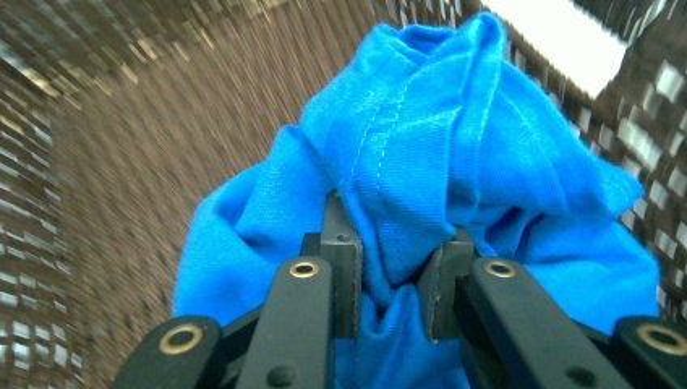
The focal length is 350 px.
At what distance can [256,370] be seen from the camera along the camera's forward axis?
48mm

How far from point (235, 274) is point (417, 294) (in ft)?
0.16

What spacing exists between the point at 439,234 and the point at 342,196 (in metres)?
0.02

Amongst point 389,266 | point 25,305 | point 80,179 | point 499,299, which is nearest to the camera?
point 499,299

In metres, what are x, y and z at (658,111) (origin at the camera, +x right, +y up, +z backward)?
(0.103, 0.027, -0.114)

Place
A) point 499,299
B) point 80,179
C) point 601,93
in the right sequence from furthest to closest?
point 80,179 → point 601,93 → point 499,299

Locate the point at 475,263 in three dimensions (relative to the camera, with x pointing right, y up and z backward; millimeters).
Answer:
(28, -14, -74)

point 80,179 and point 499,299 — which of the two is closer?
point 499,299

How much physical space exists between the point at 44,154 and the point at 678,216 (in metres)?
0.34

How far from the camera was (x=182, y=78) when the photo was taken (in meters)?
0.25

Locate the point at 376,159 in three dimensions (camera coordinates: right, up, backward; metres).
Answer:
(0.007, 0.008, -0.079)

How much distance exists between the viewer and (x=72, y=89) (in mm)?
253

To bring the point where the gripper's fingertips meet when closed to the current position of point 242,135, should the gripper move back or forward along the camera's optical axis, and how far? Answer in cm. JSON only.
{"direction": "forward", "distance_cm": 11.1}

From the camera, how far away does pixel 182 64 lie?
0.26 meters

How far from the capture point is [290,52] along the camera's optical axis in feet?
0.82

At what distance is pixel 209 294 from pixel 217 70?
7.92 inches

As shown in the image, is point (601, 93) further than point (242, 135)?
No

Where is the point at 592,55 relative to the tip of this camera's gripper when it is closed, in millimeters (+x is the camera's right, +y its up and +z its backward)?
(81, 58, -13)

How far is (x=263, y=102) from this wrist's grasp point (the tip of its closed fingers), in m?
0.15

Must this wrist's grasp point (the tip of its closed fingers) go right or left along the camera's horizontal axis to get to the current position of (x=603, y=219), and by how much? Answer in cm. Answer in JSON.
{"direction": "right", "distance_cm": 5.4}

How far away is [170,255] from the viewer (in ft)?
0.65

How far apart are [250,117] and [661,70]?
0.20 m

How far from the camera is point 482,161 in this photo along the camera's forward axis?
0.08 meters

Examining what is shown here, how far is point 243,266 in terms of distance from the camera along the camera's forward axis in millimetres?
94

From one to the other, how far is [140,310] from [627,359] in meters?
0.20

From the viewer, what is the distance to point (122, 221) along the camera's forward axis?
209mm

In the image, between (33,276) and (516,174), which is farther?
(33,276)
